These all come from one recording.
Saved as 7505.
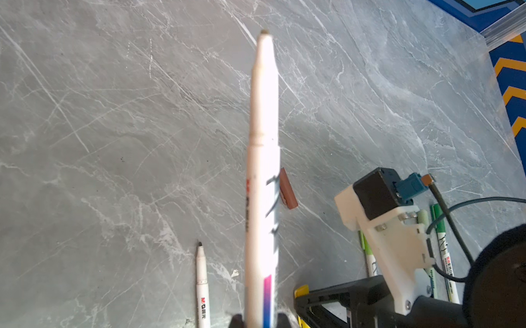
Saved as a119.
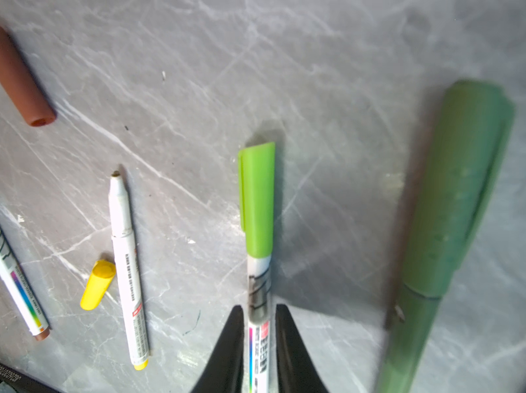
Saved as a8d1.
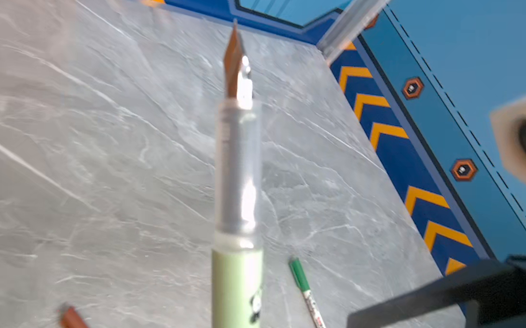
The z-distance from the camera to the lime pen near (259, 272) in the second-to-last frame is 9.1cm.
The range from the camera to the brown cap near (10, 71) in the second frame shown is 9.4cm.
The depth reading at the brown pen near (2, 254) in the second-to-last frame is 15.9cm.
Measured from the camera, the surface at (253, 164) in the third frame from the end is 7.9cm away.
